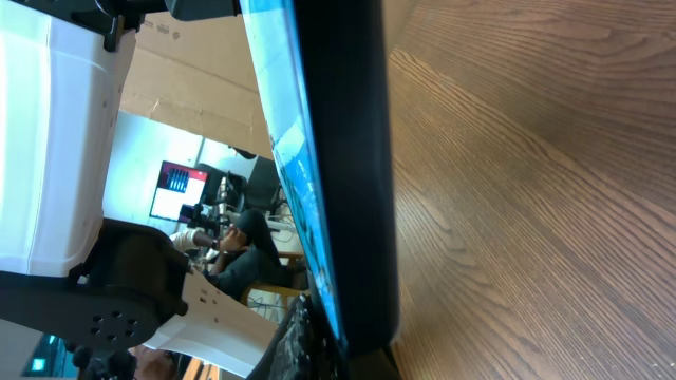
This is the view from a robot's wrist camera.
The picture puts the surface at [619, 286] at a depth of 28.7 centimetres.
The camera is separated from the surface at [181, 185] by 290.1 centimetres.
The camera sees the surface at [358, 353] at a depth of 6.2 centimetres.
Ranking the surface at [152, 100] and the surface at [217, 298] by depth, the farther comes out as the surface at [152, 100].
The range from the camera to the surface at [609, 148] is 32.1 centimetres.
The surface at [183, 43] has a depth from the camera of 70.2 centimetres.
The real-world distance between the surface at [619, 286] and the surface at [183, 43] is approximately 79.0 centimetres.
